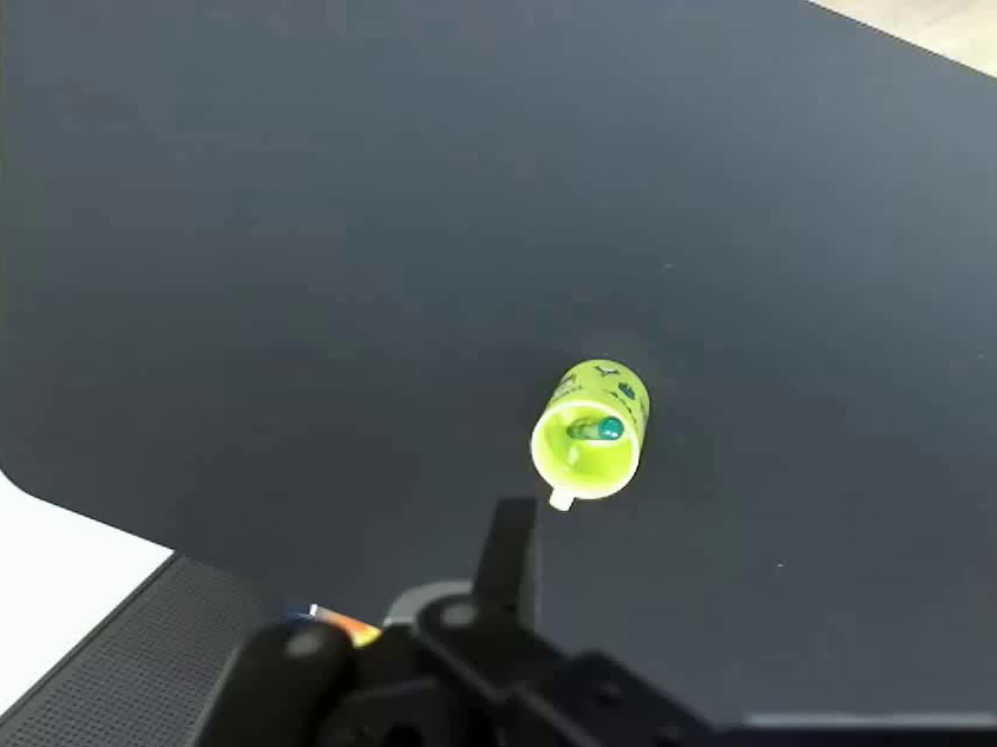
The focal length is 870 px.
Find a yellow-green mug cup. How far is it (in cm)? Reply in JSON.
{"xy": [586, 467], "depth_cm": 72.2}
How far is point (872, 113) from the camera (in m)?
0.641
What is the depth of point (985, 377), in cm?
71.6
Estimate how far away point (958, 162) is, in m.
0.648
